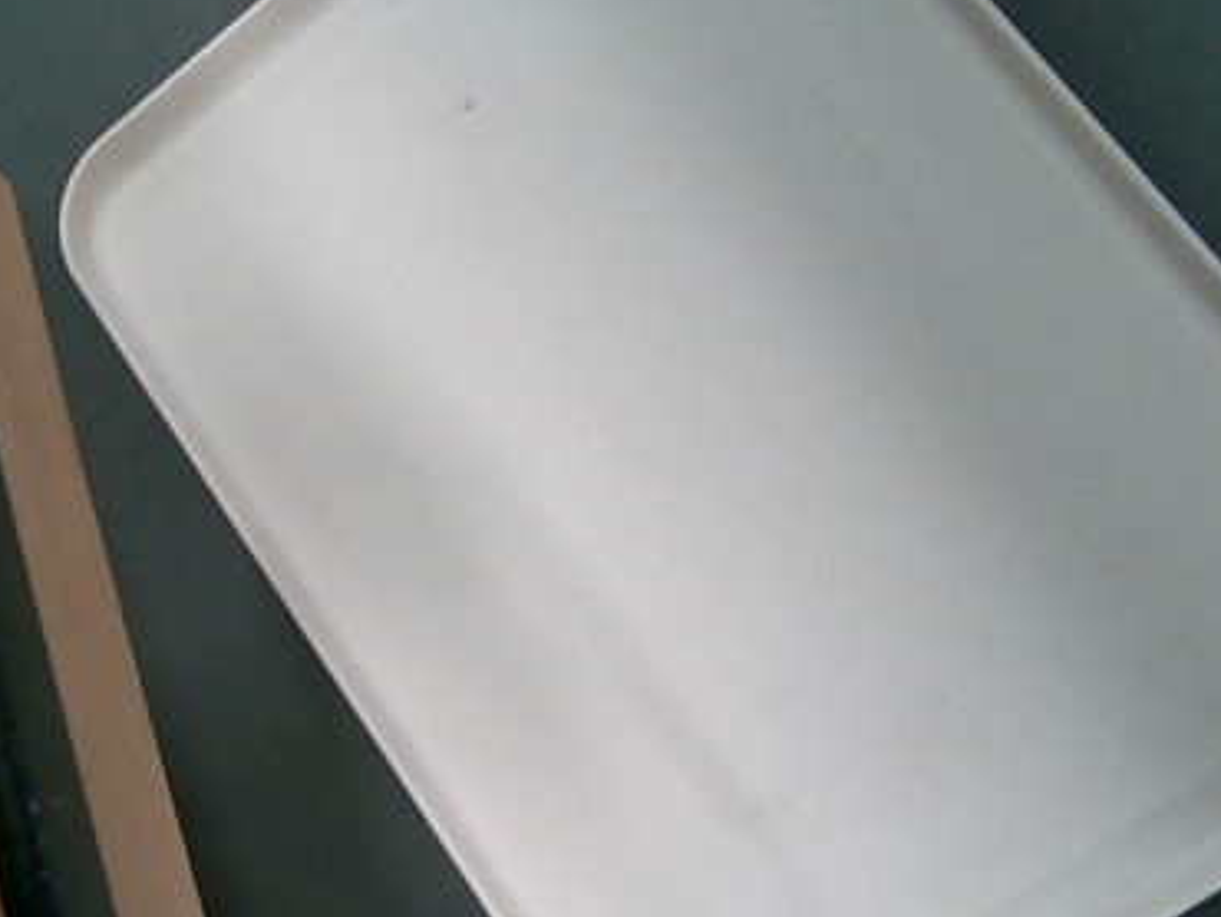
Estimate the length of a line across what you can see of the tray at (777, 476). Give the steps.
Physical span ≈ 27.5 cm
Edge pixels: (345, 688), (1137, 170)
Span in the image = √((1137 - 345)² + (688 - 170)²) = 946 px
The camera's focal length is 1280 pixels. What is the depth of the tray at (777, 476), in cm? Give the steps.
Distance = focal length · physical span / span in the image = 1280 · 27.5 / 946 = 37.2 cm
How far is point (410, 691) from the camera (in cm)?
40.1
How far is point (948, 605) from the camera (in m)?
0.364
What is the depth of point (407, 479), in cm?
40.5
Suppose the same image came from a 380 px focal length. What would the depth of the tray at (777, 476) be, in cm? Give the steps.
Distance = focal length · physical span / span in the image = 380 · 27.5 / 946 = 11.0 cm
